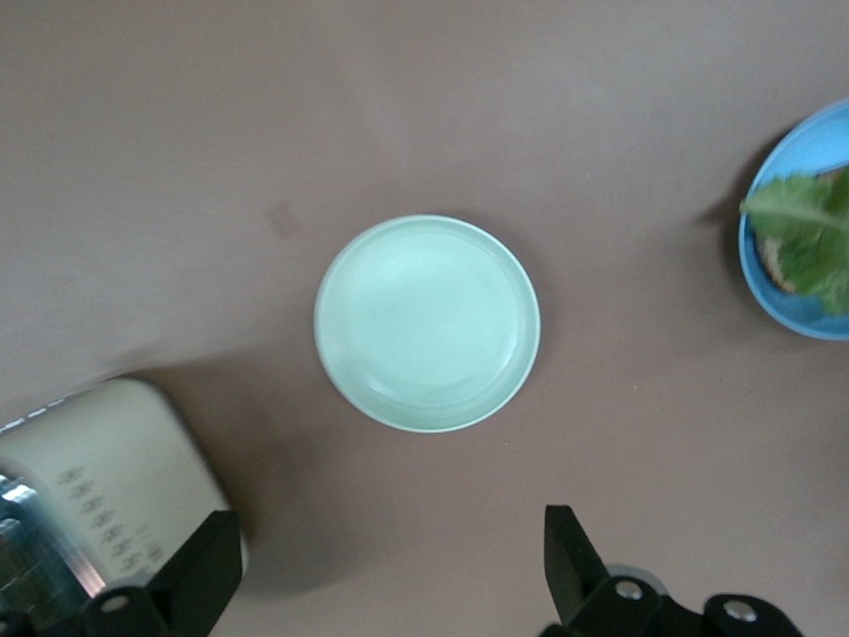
Ignore everything else; how wide is the mint-green plate?
0.202 meters
Guess how far the mint-green plate is from the lens.
0.473 meters
Find the real distance, not the image one, between the mint-green plate at (427, 323) and the toaster at (106, 491).
0.289 meters
